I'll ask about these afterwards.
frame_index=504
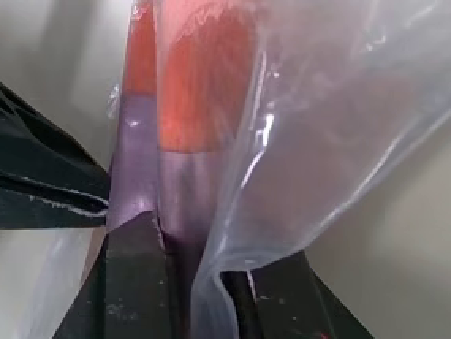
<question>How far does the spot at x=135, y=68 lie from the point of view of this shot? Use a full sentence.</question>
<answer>The z-distance from the camera to the spot at x=135, y=68 is 0.098 metres.</answer>
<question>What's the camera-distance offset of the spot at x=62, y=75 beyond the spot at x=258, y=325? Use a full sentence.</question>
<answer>Taking the spot at x=258, y=325 as the reference, the spot at x=62, y=75 is farther away by 0.072 metres.</answer>
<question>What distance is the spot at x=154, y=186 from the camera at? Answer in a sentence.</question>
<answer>The distance between the camera and the spot at x=154, y=186 comes out to 0.091 metres.</answer>
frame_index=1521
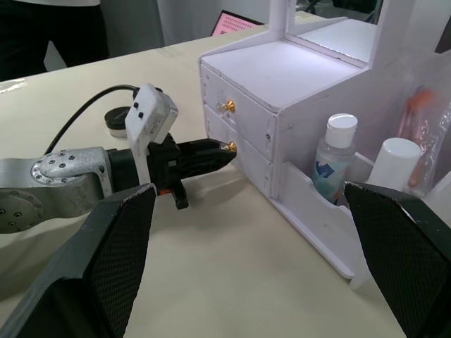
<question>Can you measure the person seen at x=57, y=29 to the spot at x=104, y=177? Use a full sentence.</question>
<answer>From the person seen at x=57, y=29 to the spot at x=104, y=177 it is 0.859 metres.</answer>
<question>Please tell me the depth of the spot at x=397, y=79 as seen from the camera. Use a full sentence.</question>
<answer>Seen from the camera, the spot at x=397, y=79 lies at a depth of 0.273 metres.</answer>
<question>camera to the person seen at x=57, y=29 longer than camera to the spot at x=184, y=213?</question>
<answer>yes</answer>
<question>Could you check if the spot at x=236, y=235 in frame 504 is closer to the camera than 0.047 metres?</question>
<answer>no</answer>
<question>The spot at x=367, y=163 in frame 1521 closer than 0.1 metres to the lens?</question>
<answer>no</answer>
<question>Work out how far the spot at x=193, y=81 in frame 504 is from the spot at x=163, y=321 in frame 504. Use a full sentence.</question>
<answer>The spot at x=193, y=81 in frame 504 and the spot at x=163, y=321 in frame 504 are 0.036 metres apart.</answer>
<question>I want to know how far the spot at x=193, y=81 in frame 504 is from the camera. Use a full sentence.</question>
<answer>The distance between the camera and the spot at x=193, y=81 in frame 504 comes out to 0.087 metres.</answer>
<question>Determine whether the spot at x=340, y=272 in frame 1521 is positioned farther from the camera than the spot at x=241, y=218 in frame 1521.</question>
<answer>no</answer>
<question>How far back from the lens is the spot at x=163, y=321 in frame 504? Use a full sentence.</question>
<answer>The z-distance from the camera to the spot at x=163, y=321 in frame 504 is 0.065 metres.</answer>
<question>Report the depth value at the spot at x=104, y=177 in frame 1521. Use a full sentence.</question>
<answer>The distance from the camera to the spot at x=104, y=177 in frame 1521 is 0.253 metres.</answer>
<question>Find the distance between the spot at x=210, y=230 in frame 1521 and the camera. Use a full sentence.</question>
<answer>Seen from the camera, the spot at x=210, y=230 in frame 1521 lies at a depth of 0.274 metres.</answer>
